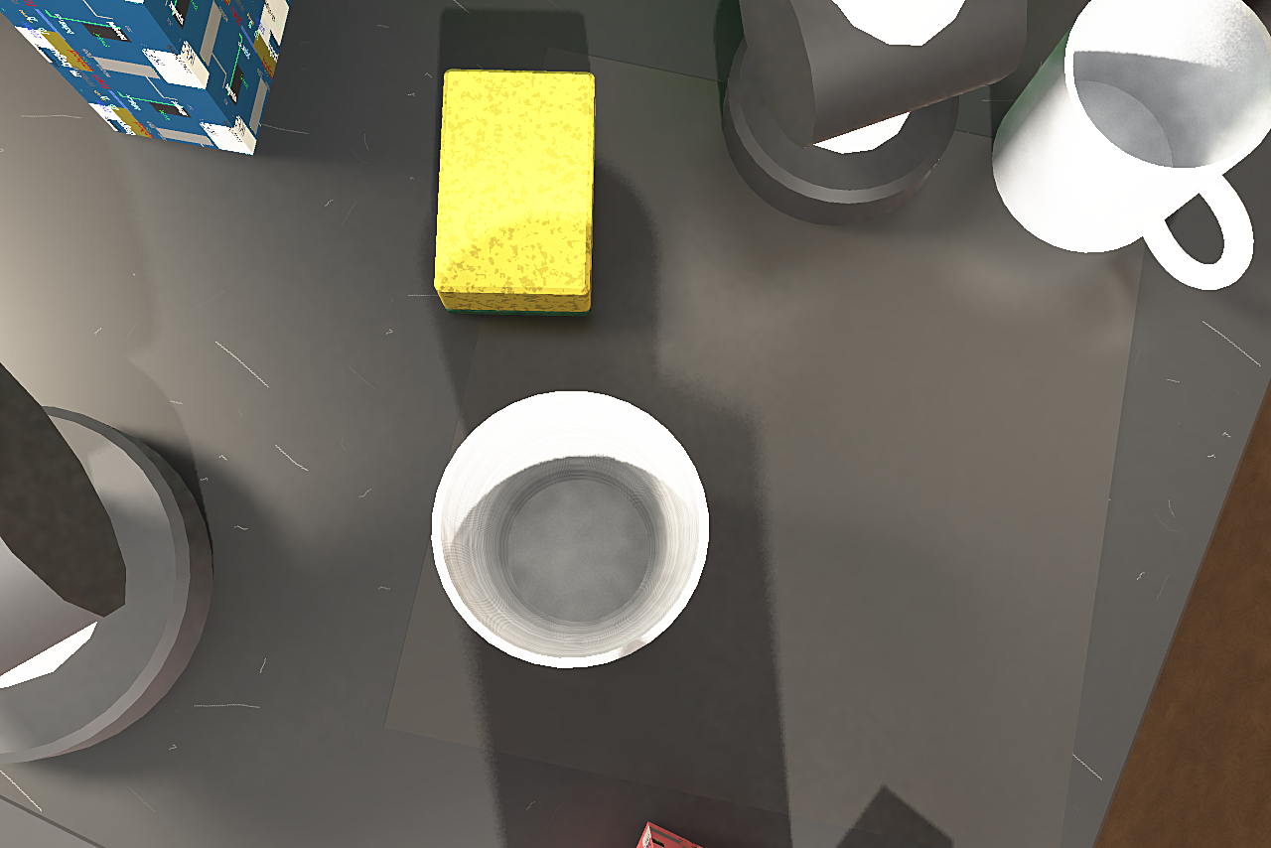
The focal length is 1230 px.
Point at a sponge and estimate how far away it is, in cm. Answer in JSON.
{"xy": [516, 193], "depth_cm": 49.3}
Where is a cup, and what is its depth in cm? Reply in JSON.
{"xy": [570, 529], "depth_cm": 50.0}
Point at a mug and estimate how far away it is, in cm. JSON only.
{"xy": [1152, 110], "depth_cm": 53.6}
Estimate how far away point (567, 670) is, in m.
0.494
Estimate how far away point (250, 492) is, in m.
0.505
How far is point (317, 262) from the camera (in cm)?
52.3
